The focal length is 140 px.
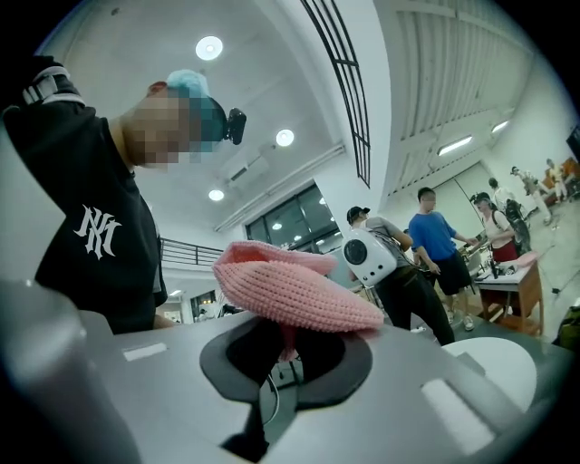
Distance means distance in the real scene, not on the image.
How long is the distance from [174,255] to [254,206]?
333.2 centimetres

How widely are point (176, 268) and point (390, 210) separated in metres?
6.339

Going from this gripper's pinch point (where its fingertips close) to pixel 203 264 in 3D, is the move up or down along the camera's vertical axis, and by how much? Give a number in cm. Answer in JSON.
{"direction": "down", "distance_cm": 98.6}

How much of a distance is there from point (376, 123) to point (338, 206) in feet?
8.839

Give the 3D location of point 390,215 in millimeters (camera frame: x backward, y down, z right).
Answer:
(-3142, -545, 2665)

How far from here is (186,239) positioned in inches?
171.04

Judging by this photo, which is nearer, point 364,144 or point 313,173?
point 364,144

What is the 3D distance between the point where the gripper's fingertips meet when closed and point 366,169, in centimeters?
387.6

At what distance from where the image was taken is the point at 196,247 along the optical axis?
4416mm

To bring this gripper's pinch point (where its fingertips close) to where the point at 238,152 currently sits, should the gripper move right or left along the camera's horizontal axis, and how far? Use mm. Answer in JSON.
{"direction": "left", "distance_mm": 1544}

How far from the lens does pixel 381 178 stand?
7.271 feet

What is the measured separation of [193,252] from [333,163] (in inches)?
230.52

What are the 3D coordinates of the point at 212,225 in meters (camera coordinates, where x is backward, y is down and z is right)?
(-5.747, -0.479, -3.528)

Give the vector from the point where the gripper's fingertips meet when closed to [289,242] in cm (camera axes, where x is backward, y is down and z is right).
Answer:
(-467.7, 18.6, -0.4)

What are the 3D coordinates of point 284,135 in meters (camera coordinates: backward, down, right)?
(-3.331, -2.814, -0.161)

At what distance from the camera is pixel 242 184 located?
4.582 metres

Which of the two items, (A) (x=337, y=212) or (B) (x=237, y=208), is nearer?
(A) (x=337, y=212)

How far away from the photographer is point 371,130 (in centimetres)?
160.4

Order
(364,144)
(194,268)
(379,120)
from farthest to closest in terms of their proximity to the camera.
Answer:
1. (194,268)
2. (364,144)
3. (379,120)

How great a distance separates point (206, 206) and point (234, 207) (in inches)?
49.36

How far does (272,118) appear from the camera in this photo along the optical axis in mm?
3527

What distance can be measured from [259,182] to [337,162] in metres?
3.051

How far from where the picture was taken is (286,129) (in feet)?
12.791

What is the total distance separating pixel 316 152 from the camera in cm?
467.0

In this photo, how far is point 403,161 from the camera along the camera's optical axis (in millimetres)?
2065

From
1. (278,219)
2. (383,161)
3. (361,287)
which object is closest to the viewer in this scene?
(383,161)

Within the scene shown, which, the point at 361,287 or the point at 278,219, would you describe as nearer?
the point at 361,287
